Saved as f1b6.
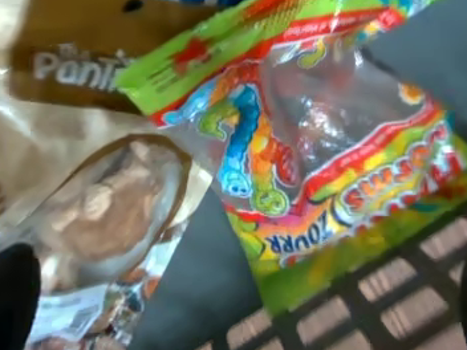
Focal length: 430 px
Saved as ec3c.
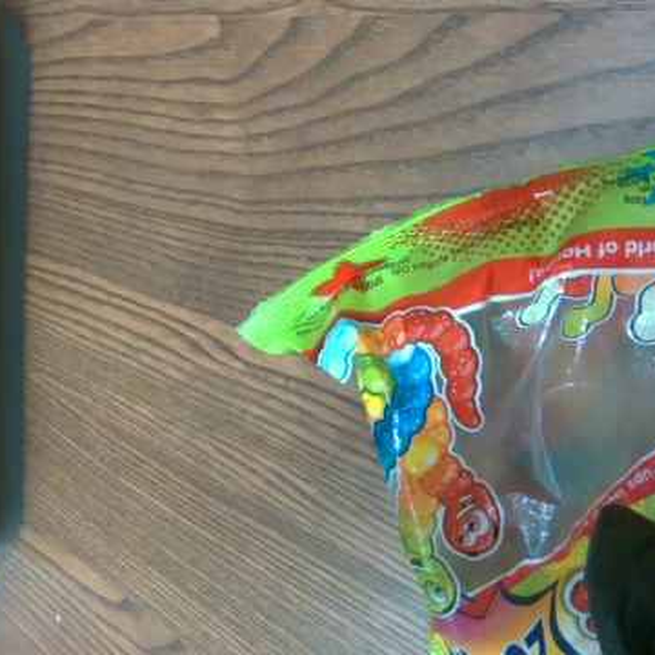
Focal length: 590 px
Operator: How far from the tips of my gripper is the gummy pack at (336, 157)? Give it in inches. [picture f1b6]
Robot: 4
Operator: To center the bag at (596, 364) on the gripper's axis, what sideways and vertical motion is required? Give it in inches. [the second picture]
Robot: 3 to the right; 0 up
